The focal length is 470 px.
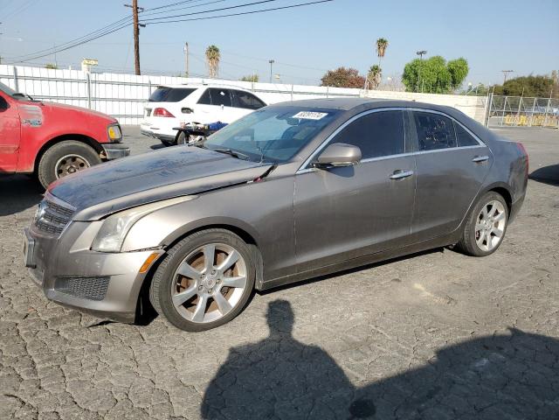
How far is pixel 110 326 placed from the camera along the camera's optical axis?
11.3ft

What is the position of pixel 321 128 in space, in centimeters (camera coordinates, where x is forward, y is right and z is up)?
(393, 35, 68)

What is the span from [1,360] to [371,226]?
286cm

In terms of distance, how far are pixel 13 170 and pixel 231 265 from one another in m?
4.65

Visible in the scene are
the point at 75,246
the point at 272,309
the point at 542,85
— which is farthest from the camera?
the point at 542,85

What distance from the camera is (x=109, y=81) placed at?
20.4 m

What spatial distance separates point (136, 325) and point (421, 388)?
2.00 m

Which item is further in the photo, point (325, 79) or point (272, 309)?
point (325, 79)

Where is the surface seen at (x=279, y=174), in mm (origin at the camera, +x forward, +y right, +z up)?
(3576, -3, 268)

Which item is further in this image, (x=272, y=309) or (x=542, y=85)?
(x=542, y=85)

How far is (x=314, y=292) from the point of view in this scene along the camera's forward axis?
4086mm

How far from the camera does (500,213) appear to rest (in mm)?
5125

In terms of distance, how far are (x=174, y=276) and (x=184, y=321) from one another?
0.35m

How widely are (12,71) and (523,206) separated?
18.4 m

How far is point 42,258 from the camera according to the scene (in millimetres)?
3209

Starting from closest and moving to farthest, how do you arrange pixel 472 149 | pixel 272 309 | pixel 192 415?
pixel 192 415 < pixel 272 309 < pixel 472 149

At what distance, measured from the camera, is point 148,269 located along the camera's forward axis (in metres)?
3.05

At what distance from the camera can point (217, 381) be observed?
2.83 metres

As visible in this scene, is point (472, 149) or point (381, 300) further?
point (472, 149)

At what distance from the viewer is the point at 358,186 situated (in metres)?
3.88

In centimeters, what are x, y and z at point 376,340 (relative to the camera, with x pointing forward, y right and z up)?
(333, 68, -92)

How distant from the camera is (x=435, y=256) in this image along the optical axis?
5.13 metres

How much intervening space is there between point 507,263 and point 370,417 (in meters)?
3.15
